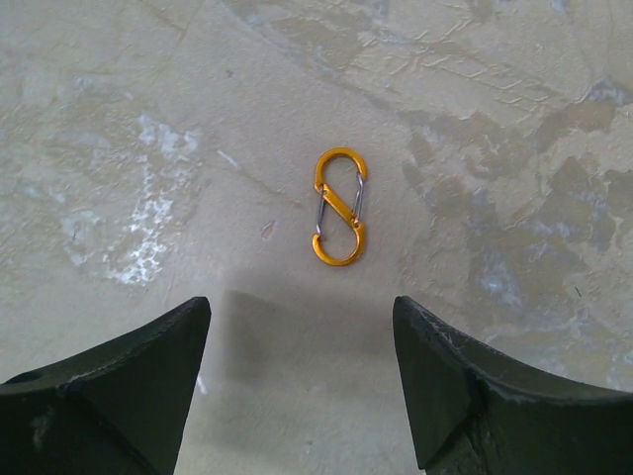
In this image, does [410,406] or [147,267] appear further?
[147,267]

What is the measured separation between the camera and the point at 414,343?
114 mm

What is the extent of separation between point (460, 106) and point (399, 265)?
0.078 meters

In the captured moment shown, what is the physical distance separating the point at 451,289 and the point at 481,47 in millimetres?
111

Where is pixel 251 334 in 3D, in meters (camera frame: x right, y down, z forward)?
(-0.031, 0.041, 0.168)

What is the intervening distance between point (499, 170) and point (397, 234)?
0.055 meters

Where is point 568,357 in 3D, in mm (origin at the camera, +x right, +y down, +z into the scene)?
(110, 52, 170)

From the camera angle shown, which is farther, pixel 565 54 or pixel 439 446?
pixel 565 54

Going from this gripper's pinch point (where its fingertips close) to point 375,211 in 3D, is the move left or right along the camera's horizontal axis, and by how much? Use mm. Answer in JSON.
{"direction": "right", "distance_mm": 32}

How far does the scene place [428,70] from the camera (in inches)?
6.87

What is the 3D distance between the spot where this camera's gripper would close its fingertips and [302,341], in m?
0.028

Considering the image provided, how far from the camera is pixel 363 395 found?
0.551 ft

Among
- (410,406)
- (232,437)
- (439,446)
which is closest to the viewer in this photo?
(439,446)

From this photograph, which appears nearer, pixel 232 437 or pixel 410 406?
pixel 410 406

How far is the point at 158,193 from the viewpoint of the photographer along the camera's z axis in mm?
170

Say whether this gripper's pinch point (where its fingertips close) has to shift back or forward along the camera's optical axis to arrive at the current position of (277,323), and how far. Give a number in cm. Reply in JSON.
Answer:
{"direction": "forward", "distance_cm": 2.0}

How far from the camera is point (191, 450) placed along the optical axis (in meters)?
0.166

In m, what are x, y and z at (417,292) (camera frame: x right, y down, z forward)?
(0.043, 0.023, 0.170)

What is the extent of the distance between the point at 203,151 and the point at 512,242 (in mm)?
144

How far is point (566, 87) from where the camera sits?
6.90 inches

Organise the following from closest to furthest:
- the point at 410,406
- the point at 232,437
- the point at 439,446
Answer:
the point at 439,446 < the point at 410,406 < the point at 232,437

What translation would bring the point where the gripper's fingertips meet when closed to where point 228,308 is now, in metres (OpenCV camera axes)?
(-0.032, 0.005, 0.020)

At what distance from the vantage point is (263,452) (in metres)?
0.166

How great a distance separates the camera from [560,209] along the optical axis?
17.3 centimetres

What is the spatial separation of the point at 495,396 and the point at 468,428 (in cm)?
1.6

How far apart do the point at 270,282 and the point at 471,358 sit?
10.1 cm

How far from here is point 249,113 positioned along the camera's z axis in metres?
0.172
